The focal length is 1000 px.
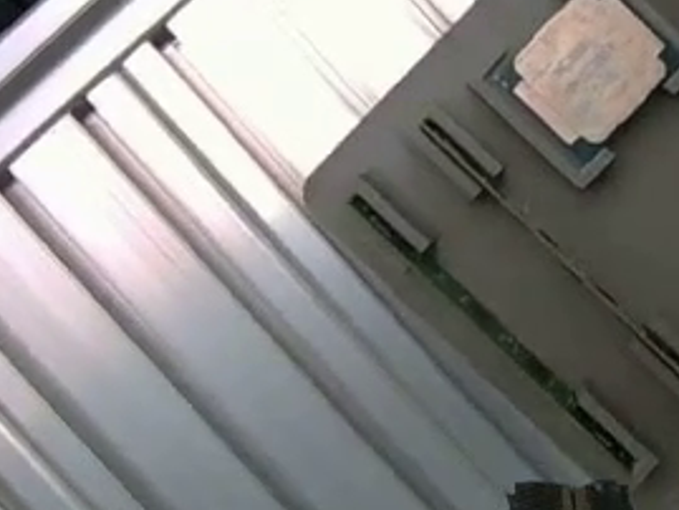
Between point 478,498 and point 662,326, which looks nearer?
point 662,326

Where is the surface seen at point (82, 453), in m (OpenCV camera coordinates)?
(-0.094, 0.074, 0.395)

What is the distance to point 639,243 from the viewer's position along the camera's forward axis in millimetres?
346

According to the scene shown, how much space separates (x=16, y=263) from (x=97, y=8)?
0.099m

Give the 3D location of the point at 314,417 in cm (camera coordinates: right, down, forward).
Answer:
(-0.8, 6.0, 38.0)

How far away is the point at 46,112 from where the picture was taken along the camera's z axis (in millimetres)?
389

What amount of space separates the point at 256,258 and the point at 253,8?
0.092 metres

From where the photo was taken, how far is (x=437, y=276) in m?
0.346

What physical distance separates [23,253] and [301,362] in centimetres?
11.1

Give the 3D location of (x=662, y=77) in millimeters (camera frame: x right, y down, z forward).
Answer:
(112, -62, 332)

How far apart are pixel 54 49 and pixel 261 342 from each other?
0.435ft

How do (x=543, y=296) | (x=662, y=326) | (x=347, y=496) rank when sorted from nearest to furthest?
1. (x=662, y=326)
2. (x=543, y=296)
3. (x=347, y=496)

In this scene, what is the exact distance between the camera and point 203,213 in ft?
1.256

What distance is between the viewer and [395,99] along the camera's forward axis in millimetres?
360

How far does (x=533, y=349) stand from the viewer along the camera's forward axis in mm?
354

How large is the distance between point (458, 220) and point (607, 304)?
0.203 feet

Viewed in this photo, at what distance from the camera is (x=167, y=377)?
38.9 centimetres

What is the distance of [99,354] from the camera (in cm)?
39.2

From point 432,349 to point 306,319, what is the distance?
0.048m

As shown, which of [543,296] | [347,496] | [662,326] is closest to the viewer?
[662,326]

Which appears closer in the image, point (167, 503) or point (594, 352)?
point (594, 352)

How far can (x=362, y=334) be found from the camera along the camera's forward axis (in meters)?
0.375

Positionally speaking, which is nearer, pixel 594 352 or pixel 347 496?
pixel 594 352
